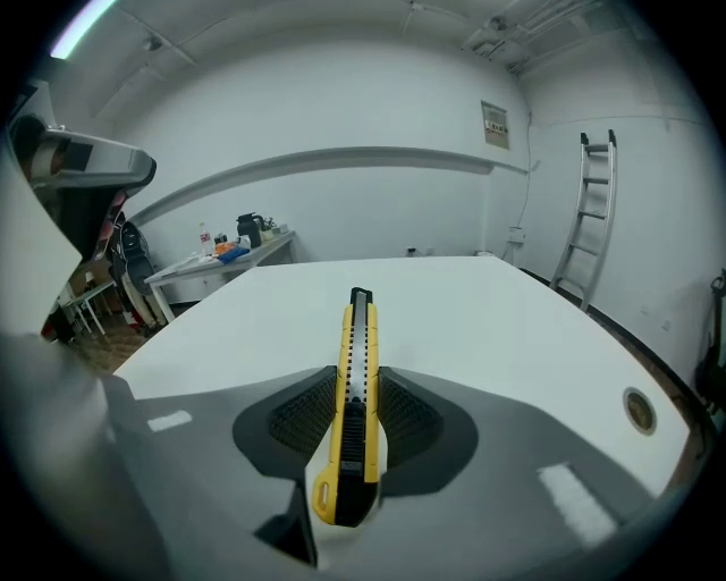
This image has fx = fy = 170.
> Pixel (437, 319) is how far from the camera? Round it.
26 centimetres
> Has the white table at (477, 317) got more than 10 centimetres of space between it and the camera? (yes/no)
yes
> Find the distance between pixel (214, 274) and the camera. Round it.
82 centimetres
> Order pixel (474, 269) and pixel (260, 255) by distance to the camera: which is closest?
pixel (474, 269)
> Pixel (244, 227) vs pixel (313, 207): is the first one nearer the camera? (yes/no)
yes
> depth from camera for pixel (329, 174)
Round it.
147 centimetres
> Between the white table at (477, 317) and pixel (329, 174), how far is it? Round it.
175 centimetres
> What distance separates pixel (260, 255) from pixel (437, 319)? Round it.
106 centimetres
